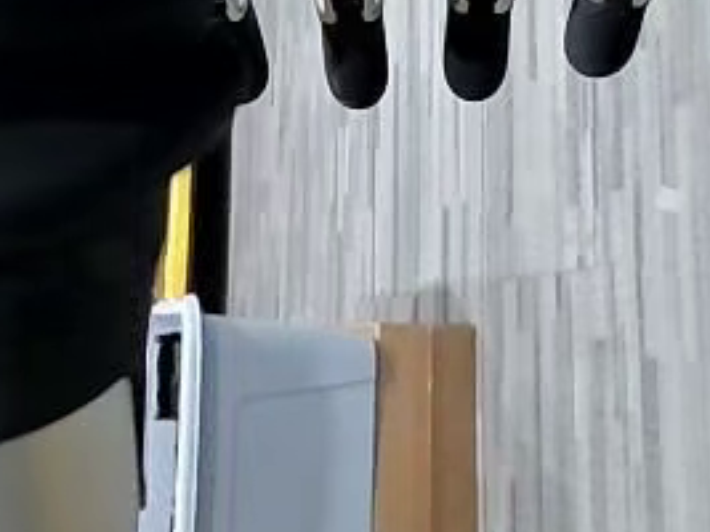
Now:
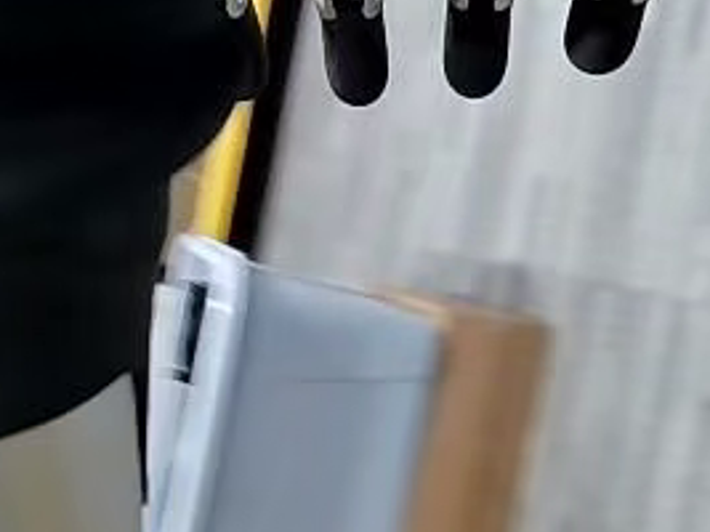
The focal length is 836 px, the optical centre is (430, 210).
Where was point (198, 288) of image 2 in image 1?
[167, 339]
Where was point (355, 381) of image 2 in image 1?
[314, 396]
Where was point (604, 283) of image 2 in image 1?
[506, 277]
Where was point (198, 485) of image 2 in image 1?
[194, 503]
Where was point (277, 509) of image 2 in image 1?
[266, 516]
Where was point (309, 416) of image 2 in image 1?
[280, 431]
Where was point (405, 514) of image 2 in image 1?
[378, 506]
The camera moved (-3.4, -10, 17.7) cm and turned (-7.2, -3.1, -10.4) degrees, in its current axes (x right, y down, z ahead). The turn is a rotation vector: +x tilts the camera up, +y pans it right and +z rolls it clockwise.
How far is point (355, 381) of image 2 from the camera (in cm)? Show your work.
Same point in image 1: (314, 396)
Lens distortion: small
Without the rotation = (314, 396) rotated by (7.2, 3.1, 10.4) degrees = (340, 269)
Parallax in y = 269 - 381 = -112 px
Pixels from centre = 269 - 210 = 59 px
Depth = (focal length · move down - pixels from centre · move ahead) / parallax = (836 · (-10) - 59 · 17.7) / (-112) = (-8360 - 1044.3) / (-112) = -9404.3 / (-112) = 84.0 cm
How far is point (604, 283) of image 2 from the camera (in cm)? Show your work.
Same point in image 1: (506, 277)
Lens distortion: small
Without the rotation = (506, 277) rotated by (7.2, 3.1, 10.4) degrees = (547, 189)
Parallax in y = 189 - 283 = -94 px
Pixels from centre = 189 - 210 = -21 px
Depth = (focal length · move down - pixels from centre · move ahead) / parallax = (836 · (-10) - (-21) · 17.7) / (-94) = (-8360 - (-371.7)) / (-94) = -7988.3 / (-94) = 85.0 cm
